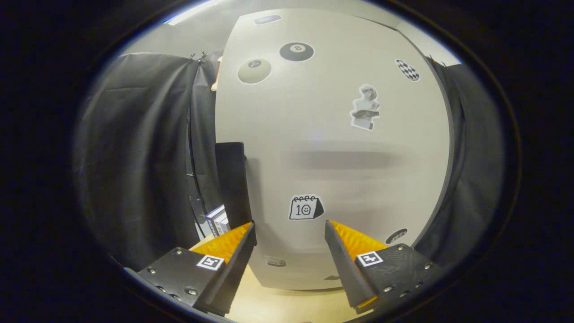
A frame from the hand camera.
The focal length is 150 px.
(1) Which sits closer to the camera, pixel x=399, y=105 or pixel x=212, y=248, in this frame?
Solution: Pixel x=212, y=248 is nearer the lens.
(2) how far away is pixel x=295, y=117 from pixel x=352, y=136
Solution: Best guess: 5.2 centimeters.
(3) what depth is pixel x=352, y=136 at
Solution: Somewhere near 11.4 centimeters.
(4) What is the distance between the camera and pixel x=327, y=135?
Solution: Somewhere near 11.7 centimeters.
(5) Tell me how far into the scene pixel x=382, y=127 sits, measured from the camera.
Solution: I'd estimate 10.9 centimeters.
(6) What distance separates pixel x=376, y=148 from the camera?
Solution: 11.3 centimeters, roughly.
